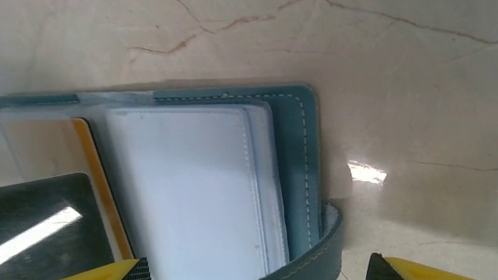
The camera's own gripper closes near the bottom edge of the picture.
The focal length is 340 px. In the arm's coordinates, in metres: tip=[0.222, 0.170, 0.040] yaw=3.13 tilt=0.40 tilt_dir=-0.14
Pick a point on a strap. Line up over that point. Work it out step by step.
Strap: pixel (312, 272)
Going straight down, the gripper lands at: (258, 276)
Offset right in the picture ≈ 0.013 m
Offset up in the picture ≈ 0.000 m
Picture right, in the arm's axes = (cos(yaw), sin(yaw)) = (cos(3.13), sin(3.13)) = (-1.000, 0.012)
Picture up, in the arm's axes = (-sin(yaw), cos(yaw)) = (-0.012, -1.000)
Move = offset right * picture right + offset up * picture up = 0.013 * (-1.000, 0.012) + 0.000 * (-0.012, -1.000) = (-0.013, 0.000) m
Target = tip + move = (0.222, 0.170) + (-0.013, 0.000) = (0.209, 0.170) m
Distance to move = sqrt((-0.013)^2 + 0.000^2) = 0.013 m
Lined up before the move (within 0.02 m)? 0.013 < 0.02, so yes
